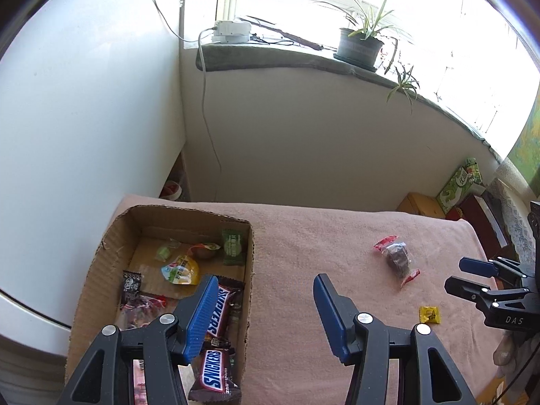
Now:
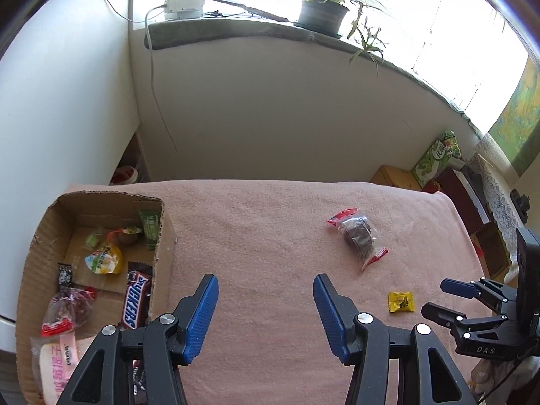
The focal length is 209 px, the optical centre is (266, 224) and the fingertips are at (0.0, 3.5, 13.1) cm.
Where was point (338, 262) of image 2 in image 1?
[382, 280]
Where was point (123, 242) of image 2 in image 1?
[201, 256]
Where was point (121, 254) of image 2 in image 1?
[198, 267]
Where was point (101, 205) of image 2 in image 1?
[177, 220]
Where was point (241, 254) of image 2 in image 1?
[307, 272]
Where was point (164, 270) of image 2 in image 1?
[248, 284]
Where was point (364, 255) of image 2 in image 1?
[402, 275]
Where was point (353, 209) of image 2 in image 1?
[393, 236]
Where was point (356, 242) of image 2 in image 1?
[397, 264]
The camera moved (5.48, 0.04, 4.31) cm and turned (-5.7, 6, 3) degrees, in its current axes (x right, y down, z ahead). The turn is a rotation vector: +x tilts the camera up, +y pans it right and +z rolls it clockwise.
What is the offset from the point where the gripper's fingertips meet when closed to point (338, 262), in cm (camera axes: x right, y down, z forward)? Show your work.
In image 1: (382, 280)
Lens distortion: too large to triangulate
Depth by eye ≈ 24.0 cm
Right of the camera ≈ 8.8 cm
Down from the camera ≈ 4.6 cm
From the fingertips = (right, down, depth) - fingertips = (8.8, 4.6, 24.0) - (0.0, 3.5, 13.1) = (8.8, 1.1, 10.9) cm
Between the fingers? no
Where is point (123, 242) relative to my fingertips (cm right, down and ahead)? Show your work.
In image 1: (201, 256)
Lens distortion: too large to triangulate
Depth by eye ≈ 18.9 cm
Right of the camera ≈ -15.5 cm
Down from the camera ≈ 2.0 cm
From the fingertips = (right, down, depth) - fingertips = (-15.5, 2.0, 18.9) - (0.0, 3.5, 13.1) = (-15.5, -1.5, 5.8) cm
Between the fingers? no
